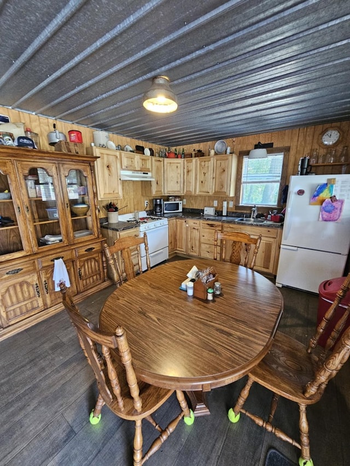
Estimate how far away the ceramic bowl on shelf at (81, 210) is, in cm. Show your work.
Opposite edges: (70, 208), (89, 208)
Real size ≈ 27.1 cm
Size in the image = 89 - 70 = 19 px
Focal length ≈ 190 px
Depth = focal length × real size / size in the image = 190 × 27.1 / 19 = 271.0 cm
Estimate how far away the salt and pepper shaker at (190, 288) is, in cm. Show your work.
Opposite edges: (190, 281), (190, 296)
Real size ≈ 11.5 cm
Size in the image = 296 - 281 = 15 px
Depth = focal length × real size / size in the image = 190 × 11.5 / 15 = 145.7 cm
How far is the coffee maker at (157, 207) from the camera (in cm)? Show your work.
Opposite edges: (158, 198), (158, 215)
Real size ≈ 38.0 cm
Size in the image = 215 - 198 = 17 px
Depth = focal length × real size / size in the image = 190 × 38.0 / 17 = 424.7 cm
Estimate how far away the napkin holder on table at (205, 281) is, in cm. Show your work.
Opposite edges: (212, 267), (195, 297)
Real size ≈ 25.6 cm
Size in the image = √((212 - 195)² + (297 - 267)²) = 34 px
Depth = focal length × real size / size in the image = 190 × 25.6 / 34 = 143.1 cm
